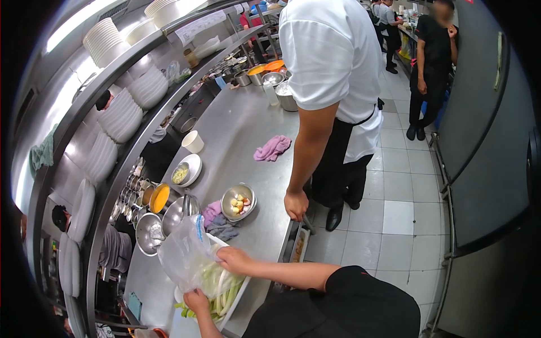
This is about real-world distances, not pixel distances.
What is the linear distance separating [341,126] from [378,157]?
1497mm

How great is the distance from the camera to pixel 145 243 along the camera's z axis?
73.3cm

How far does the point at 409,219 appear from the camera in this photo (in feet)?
3.91

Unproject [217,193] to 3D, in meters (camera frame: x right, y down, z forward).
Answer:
(-0.309, 0.116, 0.859)

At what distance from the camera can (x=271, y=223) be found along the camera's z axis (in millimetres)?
675

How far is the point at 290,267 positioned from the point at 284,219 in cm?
25.3

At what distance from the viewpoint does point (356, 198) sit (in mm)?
1314

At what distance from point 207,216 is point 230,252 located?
1.144ft

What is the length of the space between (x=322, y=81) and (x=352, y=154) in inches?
14.61

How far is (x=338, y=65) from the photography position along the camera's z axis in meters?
0.28

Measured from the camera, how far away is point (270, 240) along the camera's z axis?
0.64 m

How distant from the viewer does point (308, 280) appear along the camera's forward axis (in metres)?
0.39

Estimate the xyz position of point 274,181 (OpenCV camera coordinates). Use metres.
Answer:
(-0.012, 0.048, 0.780)

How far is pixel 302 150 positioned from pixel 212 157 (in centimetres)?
72.3

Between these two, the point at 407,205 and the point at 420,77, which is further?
the point at 407,205

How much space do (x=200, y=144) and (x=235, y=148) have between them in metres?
0.30

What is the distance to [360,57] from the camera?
0.947 feet

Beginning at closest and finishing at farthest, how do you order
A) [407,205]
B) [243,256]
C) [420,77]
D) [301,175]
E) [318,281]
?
[318,281]
[243,256]
[301,175]
[420,77]
[407,205]

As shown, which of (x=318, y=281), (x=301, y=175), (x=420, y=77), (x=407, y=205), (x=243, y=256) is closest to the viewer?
(x=318, y=281)

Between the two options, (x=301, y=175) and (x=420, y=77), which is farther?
(x=420, y=77)

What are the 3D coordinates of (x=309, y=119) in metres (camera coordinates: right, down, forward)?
(0.078, -0.126, 0.409)

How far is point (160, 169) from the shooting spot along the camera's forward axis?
1.92 metres

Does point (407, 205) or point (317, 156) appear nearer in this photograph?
point (317, 156)
